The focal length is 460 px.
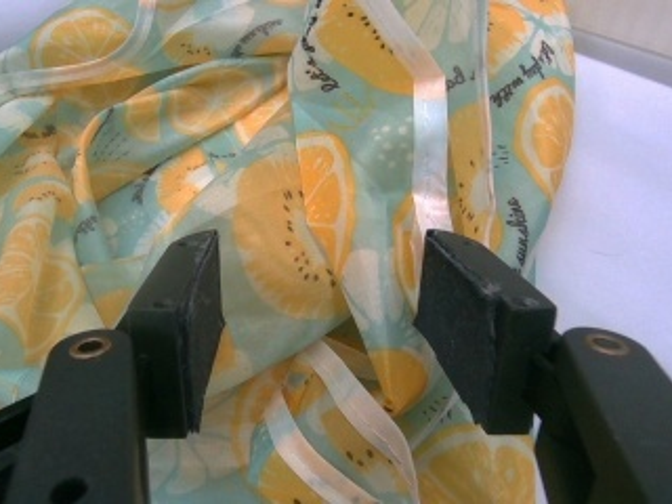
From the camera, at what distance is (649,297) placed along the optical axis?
14.6 cm

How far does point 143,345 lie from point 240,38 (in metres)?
0.178

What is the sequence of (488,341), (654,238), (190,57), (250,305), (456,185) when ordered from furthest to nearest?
(190,57)
(654,238)
(456,185)
(250,305)
(488,341)

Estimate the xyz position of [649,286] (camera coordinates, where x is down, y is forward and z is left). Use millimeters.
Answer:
(11, 148, -95)

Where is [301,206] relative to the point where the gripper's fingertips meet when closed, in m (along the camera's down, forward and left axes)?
(-0.019, 0.016, 0.009)

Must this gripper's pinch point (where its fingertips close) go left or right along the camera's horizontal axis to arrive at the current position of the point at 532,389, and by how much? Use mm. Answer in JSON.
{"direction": "right", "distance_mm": 33}

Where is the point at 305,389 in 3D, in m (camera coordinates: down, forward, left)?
(0.033, 0.109, 0.008)

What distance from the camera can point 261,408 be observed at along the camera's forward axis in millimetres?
118

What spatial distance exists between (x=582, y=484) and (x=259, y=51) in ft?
0.668

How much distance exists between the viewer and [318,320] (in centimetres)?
11.0

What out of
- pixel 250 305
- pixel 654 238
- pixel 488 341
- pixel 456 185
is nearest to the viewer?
pixel 488 341

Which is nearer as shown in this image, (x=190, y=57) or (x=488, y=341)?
(x=488, y=341)

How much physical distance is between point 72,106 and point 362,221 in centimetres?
17.6

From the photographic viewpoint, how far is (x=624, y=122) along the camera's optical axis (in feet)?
0.603

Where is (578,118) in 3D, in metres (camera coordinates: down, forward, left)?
(-0.053, 0.188, -0.095)

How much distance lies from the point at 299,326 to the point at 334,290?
0.040ft

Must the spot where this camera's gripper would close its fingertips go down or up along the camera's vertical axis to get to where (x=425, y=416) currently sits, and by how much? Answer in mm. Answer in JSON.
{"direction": "down", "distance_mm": 31}

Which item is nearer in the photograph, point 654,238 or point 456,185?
point 456,185

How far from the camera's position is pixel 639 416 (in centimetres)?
5.8

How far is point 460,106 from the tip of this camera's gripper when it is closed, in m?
0.064

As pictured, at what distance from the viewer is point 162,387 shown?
2.77 inches

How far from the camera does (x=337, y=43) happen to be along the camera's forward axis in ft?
0.412

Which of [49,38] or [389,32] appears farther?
[49,38]

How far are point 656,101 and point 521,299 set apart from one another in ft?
0.520

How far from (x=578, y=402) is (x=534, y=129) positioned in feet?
0.426

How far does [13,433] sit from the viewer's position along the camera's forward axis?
2.39 inches

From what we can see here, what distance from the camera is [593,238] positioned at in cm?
15.9
